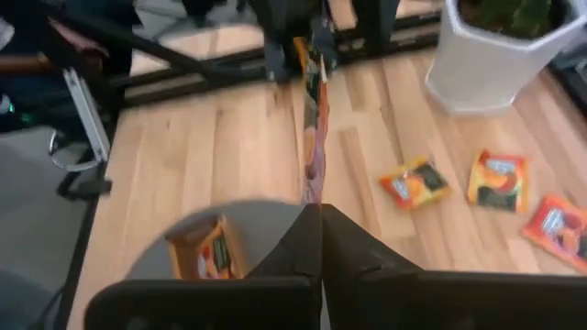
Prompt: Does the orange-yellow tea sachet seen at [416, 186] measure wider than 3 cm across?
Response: yes

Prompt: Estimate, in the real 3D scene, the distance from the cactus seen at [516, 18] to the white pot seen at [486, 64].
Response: 5.0 cm

